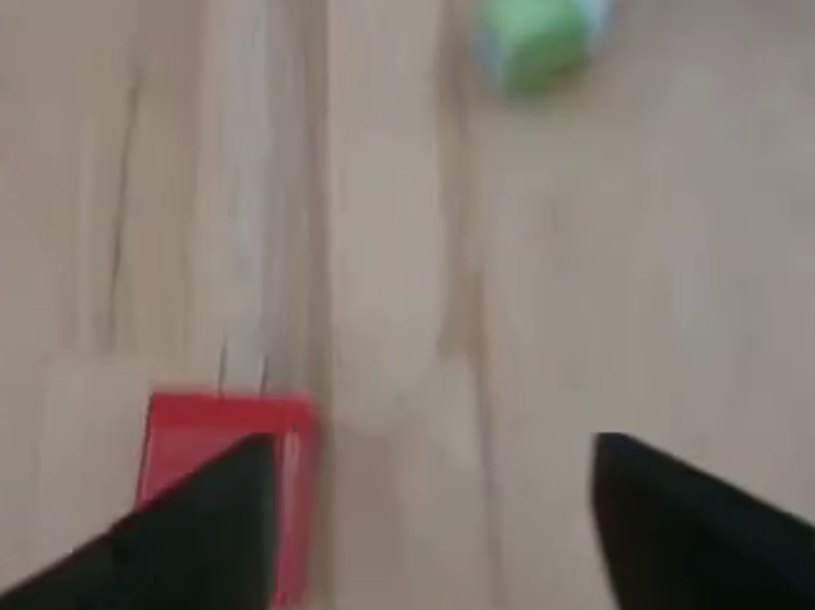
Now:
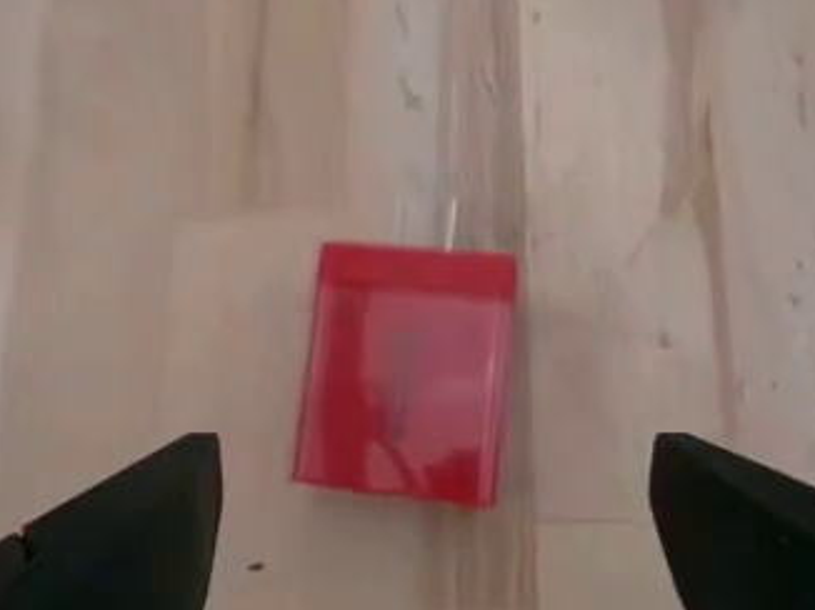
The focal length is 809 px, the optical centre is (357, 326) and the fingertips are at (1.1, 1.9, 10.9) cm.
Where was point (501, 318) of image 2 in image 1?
[302, 450]
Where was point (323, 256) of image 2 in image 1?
[153, 405]
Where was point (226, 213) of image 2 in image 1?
[88, 357]
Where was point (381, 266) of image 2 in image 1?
[202, 412]
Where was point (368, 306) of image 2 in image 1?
[191, 444]
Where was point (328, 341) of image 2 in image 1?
[155, 473]
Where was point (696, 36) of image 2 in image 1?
[468, 203]
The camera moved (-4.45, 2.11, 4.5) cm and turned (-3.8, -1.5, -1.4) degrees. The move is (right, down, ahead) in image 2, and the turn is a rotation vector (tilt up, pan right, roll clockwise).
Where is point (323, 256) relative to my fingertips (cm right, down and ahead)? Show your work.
Match in image 1: (153, 405)
Lens distortion: small
With the camera's turn undone = (153, 405) rotated by (3.8, 1.5, 1.4) degrees = (175, 346)
Disparity in x = 175 - 323 = -148 px
Pixels from centre = 175 - 357 = -182 px
Depth = (focal length * move right - pixels from centre * move ahead) / disparity = (809 * (-4.45) - (-182) * 4.5) / (-148) = (-3600.05 - (-819)) / (-148) = -2781.05 / (-148) = 18.8 cm
Right of the camera = (x - centre x) * depth / focal length = (323 - 357) * 18.8 / 809 = -0.8 cm
Down from the camera = (y - centre y) * depth / focal length = (256 - 326) * 18.8 / 809 = -1.6 cm
From the fingertips = (right, down, depth) - fingertips = (-0.8, -1.6, 18.8) - (1.1, 1.9, 10.9) = (-1.9, -3.5, 7.9) cm
Would closing now pinch that exact spot? no
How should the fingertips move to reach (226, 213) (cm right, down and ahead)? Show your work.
Match in image 1: (88, 357)
Lens distortion: small
With the camera's turn undone = (88, 357) rotated by (3.8, 1.5, 1.4) degrees = (111, 297)
Disparity in x = 111 - 226 = -115 px
Pixels from centre = 111 - 357 = -246 px
Depth = (focal length * move right - pixels from centre * move ahead) / disparity = (809 * (-4.45) - (-246) * 4.5) / (-115) = (-3600.05 - (-1107)) / (-115) = -2493.05 / (-115) = 21.7 cm
Right of the camera = (x - centre x) * depth / focal length = (226 - 357) * 21.7 / 809 = -3.5 cm
Down from the camera = (y - centre y) * depth / focal length = (213 - 326) * 21.7 / 809 = -3.0 cm
From the fingertips = (right, down, depth) - fingertips = (-3.5, -3.0, 21.7) - (1.1, 1.9, 10.9) = (-4.6, -4.9, 10.8) cm
Would closing now pinch that exact spot? no
